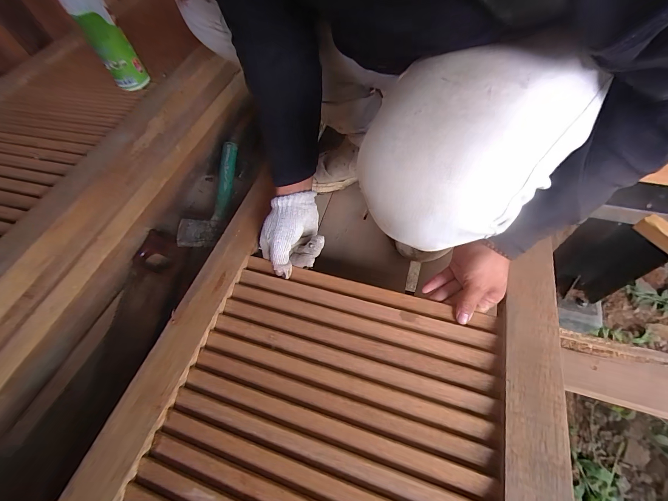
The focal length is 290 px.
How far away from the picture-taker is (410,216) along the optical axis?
0.21 metres

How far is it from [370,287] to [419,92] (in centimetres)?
28.2

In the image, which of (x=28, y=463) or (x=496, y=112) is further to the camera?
(x=28, y=463)

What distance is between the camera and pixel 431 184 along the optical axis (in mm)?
191

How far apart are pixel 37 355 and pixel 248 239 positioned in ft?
1.18

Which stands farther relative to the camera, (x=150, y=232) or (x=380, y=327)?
(x=150, y=232)

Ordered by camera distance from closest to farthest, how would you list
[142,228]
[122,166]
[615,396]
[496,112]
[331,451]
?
[496,112] < [331,451] < [615,396] < [122,166] < [142,228]

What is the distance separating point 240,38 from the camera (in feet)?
1.18

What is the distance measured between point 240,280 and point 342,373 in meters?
0.21

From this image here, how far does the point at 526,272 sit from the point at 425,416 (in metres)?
0.24

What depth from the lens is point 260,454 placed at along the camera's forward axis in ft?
1.09

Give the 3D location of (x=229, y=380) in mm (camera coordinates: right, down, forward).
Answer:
(-136, 169, 379)

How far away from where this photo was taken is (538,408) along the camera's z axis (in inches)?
12.70

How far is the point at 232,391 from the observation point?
1.233 feet

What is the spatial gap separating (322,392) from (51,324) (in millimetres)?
440

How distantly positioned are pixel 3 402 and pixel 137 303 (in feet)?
0.66

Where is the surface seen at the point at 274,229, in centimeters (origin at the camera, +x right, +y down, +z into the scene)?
(-8.8, -3.2, 43.7)

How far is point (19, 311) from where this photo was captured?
1.347ft

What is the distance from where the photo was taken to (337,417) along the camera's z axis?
34.9 centimetres

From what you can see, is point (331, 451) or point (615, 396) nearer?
point (331, 451)

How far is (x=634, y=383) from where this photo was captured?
412 mm

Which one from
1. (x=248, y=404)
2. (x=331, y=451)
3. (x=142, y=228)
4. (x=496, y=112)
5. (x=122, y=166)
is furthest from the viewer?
(x=142, y=228)

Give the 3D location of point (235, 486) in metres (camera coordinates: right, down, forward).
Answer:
(-0.107, 0.257, 0.317)
